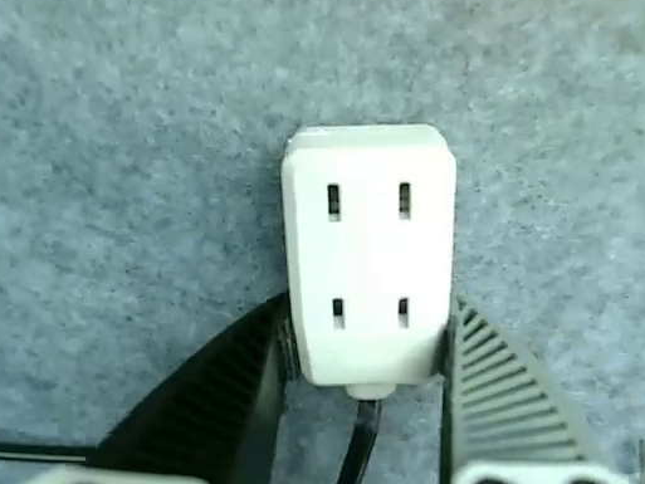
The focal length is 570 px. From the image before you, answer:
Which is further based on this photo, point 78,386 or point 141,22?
point 78,386

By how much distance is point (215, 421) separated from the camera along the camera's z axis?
0.094 metres

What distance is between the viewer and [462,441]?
87mm

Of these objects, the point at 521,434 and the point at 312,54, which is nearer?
the point at 521,434

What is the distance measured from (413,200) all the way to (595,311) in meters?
0.067

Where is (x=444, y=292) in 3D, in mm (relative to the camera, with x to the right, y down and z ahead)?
(25, 10, 115)

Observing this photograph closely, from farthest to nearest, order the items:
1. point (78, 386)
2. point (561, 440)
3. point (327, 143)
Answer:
point (78, 386) > point (327, 143) > point (561, 440)

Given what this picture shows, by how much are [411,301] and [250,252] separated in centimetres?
4.5

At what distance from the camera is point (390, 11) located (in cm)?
12.0

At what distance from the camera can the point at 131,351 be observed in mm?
153

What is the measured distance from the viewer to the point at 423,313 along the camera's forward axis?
0.117m

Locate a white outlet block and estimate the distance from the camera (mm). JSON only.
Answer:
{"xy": [370, 245], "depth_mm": 111}

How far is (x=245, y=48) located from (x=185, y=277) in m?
0.058

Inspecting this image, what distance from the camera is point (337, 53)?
0.124 meters

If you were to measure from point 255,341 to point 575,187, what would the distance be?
0.266 ft

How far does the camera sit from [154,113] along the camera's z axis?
0.426 feet

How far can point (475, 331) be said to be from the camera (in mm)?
115

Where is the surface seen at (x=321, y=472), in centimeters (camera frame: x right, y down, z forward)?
(0.0, 6.6, 16.4)
